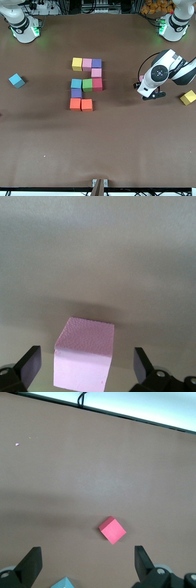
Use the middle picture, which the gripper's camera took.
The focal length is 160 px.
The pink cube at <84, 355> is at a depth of 15.6 centimetres.
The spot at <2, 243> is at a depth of 18.5 centimetres.
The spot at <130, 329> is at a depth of 20.9 centimetres.
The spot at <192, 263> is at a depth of 16.8 centimetres.
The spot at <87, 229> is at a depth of 16.8 centimetres.
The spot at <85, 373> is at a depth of 16.5 centimetres.
